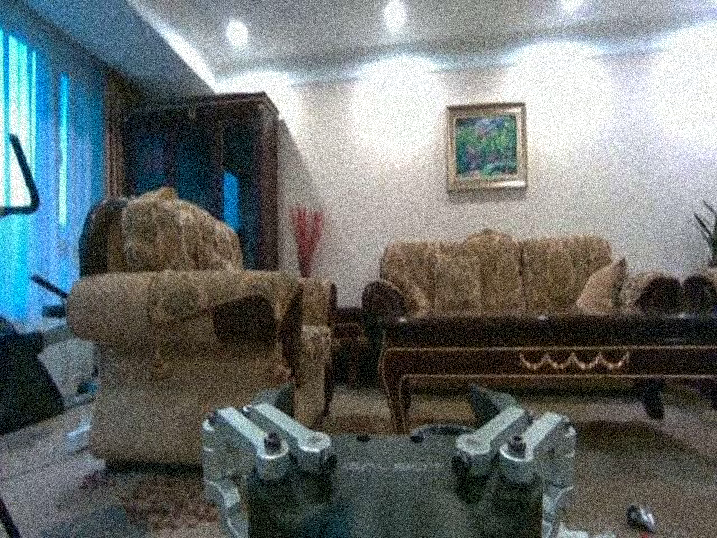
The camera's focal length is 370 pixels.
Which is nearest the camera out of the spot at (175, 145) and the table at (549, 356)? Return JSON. {"estimate": "table at (549, 356)"}
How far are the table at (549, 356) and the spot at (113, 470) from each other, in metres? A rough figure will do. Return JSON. {"estimate_m": 2.0}
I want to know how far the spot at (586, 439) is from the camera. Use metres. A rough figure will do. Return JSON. {"estimate_m": 1.8}
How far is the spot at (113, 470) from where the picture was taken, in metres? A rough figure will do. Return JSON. {"estimate_m": 1.6}
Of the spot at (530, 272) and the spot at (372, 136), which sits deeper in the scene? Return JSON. {"estimate": "spot at (372, 136)"}
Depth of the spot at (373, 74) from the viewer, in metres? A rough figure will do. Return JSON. {"estimate_m": 3.8}
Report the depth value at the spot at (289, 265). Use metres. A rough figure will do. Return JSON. {"estimate_m": 3.8}
